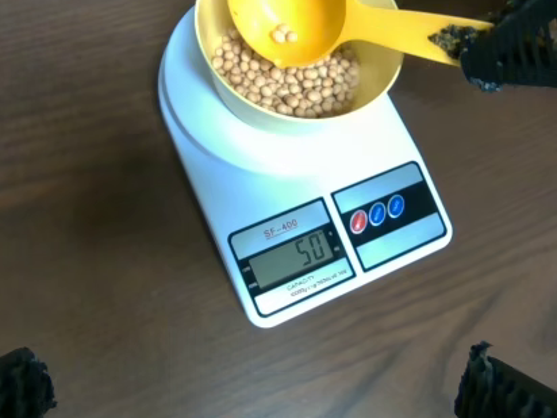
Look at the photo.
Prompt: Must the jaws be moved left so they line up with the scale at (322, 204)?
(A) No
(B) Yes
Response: (A)

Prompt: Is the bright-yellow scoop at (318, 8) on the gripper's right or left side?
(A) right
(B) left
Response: (A)

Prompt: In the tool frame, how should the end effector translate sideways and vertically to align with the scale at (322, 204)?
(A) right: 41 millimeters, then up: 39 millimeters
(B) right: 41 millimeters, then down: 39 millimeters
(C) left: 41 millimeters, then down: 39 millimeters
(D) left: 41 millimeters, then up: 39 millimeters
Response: (B)

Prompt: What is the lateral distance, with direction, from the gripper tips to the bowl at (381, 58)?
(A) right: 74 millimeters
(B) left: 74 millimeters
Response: (A)

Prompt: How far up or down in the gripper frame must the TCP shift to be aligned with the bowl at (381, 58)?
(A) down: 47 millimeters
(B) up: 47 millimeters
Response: (B)

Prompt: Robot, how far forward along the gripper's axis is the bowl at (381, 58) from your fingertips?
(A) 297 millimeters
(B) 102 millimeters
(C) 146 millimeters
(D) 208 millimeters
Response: (D)

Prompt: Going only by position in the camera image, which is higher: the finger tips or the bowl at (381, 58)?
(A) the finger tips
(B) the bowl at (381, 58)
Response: (B)

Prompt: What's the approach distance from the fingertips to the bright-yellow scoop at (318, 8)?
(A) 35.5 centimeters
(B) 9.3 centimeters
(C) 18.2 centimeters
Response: (C)

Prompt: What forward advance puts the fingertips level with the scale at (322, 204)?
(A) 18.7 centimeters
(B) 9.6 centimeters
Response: (A)

